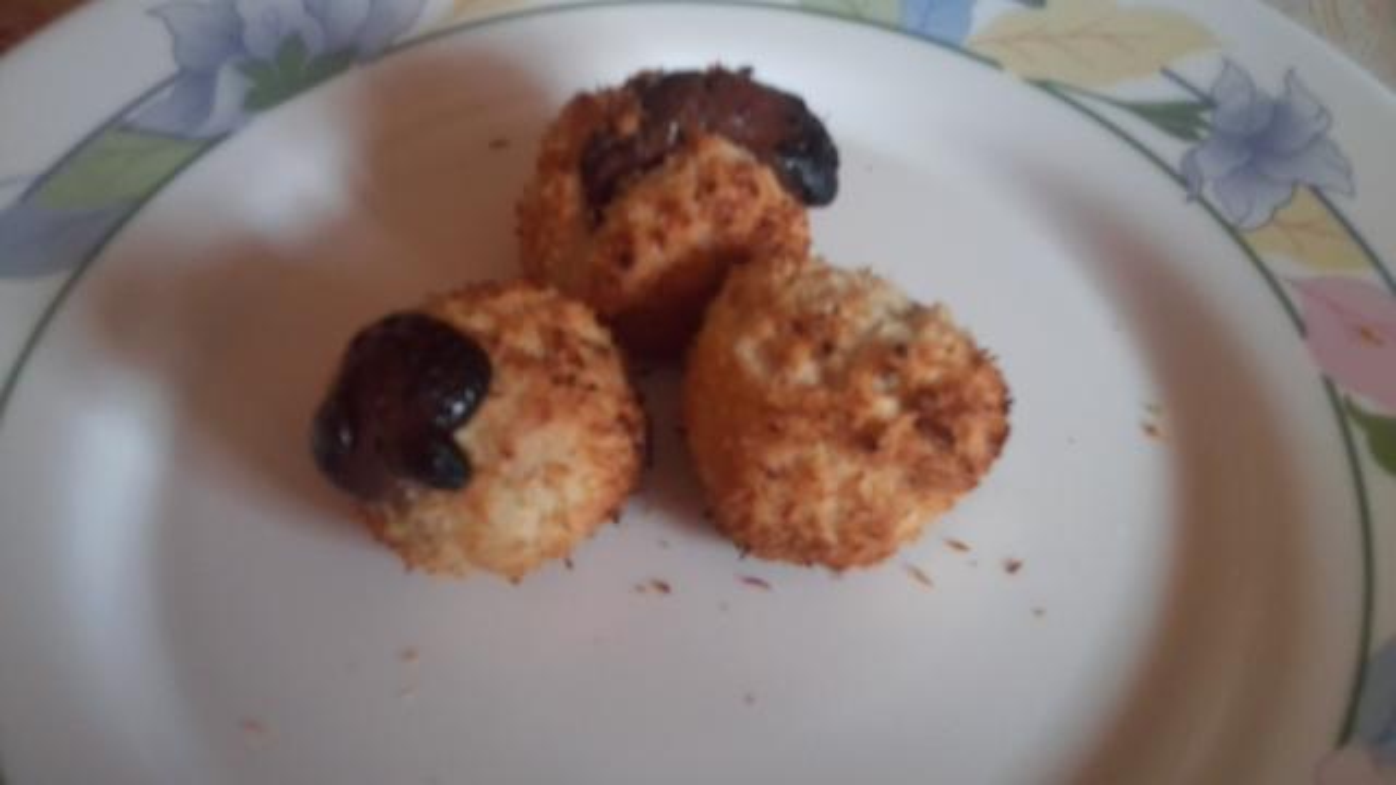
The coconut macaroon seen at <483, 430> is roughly 4.2 cm across.
